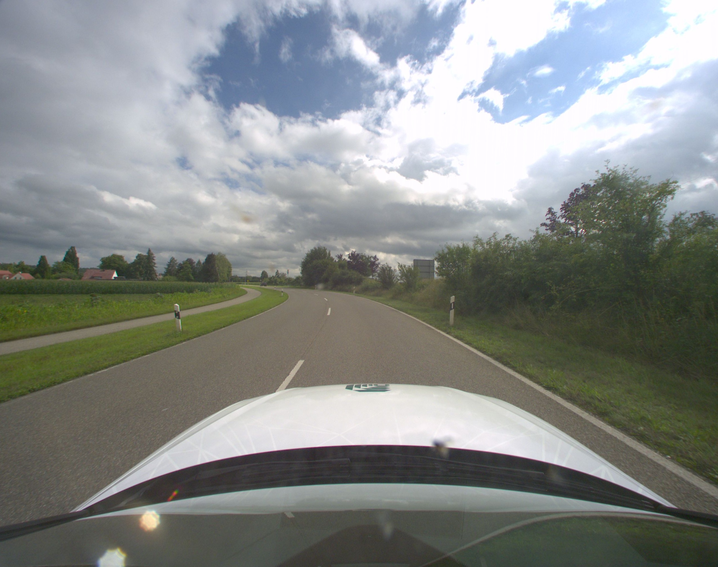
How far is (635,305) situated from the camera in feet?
21.4

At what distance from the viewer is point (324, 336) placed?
317 inches

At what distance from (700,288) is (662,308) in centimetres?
73

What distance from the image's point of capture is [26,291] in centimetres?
4405

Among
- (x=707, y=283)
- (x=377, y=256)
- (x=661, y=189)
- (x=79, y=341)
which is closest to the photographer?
(x=707, y=283)

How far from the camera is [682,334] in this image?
4724mm

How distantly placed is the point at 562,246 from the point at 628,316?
12.2 feet

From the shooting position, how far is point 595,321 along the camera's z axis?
21.6 feet

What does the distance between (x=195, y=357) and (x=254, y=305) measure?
52.2 ft

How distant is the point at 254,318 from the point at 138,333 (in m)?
4.38

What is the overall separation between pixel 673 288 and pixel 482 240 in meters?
7.60

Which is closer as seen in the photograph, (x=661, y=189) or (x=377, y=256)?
(x=661, y=189)

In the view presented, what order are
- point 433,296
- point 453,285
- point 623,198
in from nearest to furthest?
point 623,198
point 453,285
point 433,296

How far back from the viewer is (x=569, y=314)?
767 centimetres

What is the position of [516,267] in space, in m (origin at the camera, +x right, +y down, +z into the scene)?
(6.04, -0.58, 10.62)

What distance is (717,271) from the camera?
15.7 ft

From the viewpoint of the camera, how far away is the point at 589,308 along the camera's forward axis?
24.2 ft

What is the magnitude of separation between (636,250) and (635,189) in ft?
4.80

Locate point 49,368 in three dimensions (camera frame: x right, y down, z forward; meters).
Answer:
(-6.27, 1.70, 5.36)

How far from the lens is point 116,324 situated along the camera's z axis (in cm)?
1221

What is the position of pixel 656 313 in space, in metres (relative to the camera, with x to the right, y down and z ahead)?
(6.37, 0.67, 5.85)

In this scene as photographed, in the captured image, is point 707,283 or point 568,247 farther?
point 568,247

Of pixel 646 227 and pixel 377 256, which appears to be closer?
pixel 646 227
